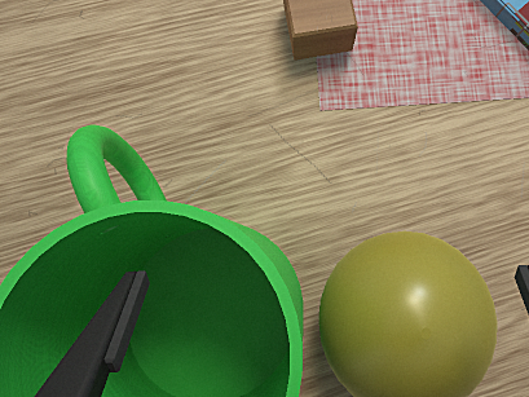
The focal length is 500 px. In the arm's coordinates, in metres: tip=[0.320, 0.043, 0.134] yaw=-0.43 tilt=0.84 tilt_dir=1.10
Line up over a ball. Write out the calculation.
Ball: pixel (408, 318)
Spot straight below the gripper: (319, 262)
Gap right in the image ≈ 0.026 m
Gap up in the image ≈ -0.017 m
Image right, in the arm's axes = (cos(yaw), sin(yaw)) = (cos(-0.43), sin(-0.43)) = (0.909, -0.417)
Image up, in the arm's axes = (-sin(yaw), cos(yaw)) = (0.417, 0.909)
Move = gap right * image right + gap up * image up = 0.026 * (0.909, -0.417) + (-0.017) * (0.417, 0.909) = (0.017, -0.026) m
Goal = tip + move = (0.320, 0.043) + (0.017, -0.026) = (0.337, 0.017) m
Distance to move = sqrt(0.017^2 + (-0.026)^2) = 0.031 m
Lined up already (within 0.02 m)? 0.031 >= 0.02, so no
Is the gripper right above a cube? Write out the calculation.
Cube: pixel (320, 13)
Spot straight below the gripper: (319, 262)
Gap right in the image ≈ 0.000 m
Gap up in the image ≈ 0.107 m
Image right, in the arm's axes = (cos(yaw), sin(yaw)) = (cos(-0.43), sin(-0.43)) = (0.909, -0.417)
Image up, in the arm's axes = (-sin(yaw), cos(yaw)) = (0.417, 0.909)
Move = gap right * image right + gap up * image up = 0.000 * (0.909, -0.417) + 0.107 * (0.417, 0.909) = (0.045, 0.097) m
Goal = tip + move = (0.320, 0.043) + (0.045, 0.097) = (0.365, 0.140) m
Distance to move = sqrt(0.045^2 + 0.097^2) = 0.107 m
Lined up (within 0.02 m)? 0.107 >= 0.02, so no
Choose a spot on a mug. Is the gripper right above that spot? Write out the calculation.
Mug: pixel (189, 301)
Spot straight below the gripper: (319, 262)
Gap right in the image ≈ -0.056 m
Gap up in the image ≈ -0.016 m
Image right, in the arm's axes = (cos(yaw), sin(yaw)) = (cos(-0.43), sin(-0.43)) = (0.909, -0.417)
Image up, in the arm's axes = (-sin(yaw), cos(yaw)) = (0.417, 0.909)
Move = gap right * image right + gap up * image up = -0.056 * (0.909, -0.417) + (-0.016) * (0.417, 0.909) = (-0.058, 0.009) m
Goal = tip + move = (0.320, 0.043) + (-0.058, 0.009) = (0.262, 0.052) m
Distance to move = sqrt((-0.058)^2 + 0.009^2) = 0.059 m
Lined up (within 0.02 m)? 0.059 >= 0.02, so no
